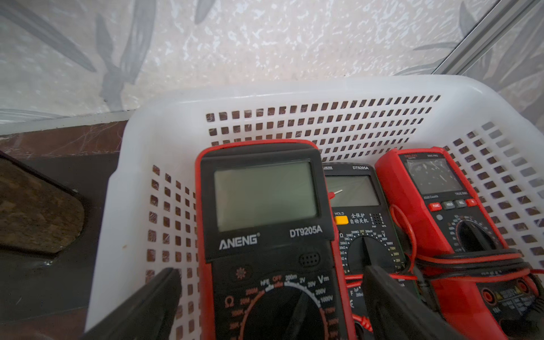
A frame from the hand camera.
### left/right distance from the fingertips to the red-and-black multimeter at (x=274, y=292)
Right: 0.002 m.

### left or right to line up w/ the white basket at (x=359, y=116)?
Right.

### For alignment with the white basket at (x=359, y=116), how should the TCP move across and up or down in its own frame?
Right: 0.094 m / up: 0.044 m.

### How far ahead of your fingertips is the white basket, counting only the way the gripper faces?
0.140 m.

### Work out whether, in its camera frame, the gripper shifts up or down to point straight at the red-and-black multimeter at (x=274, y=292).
Down.

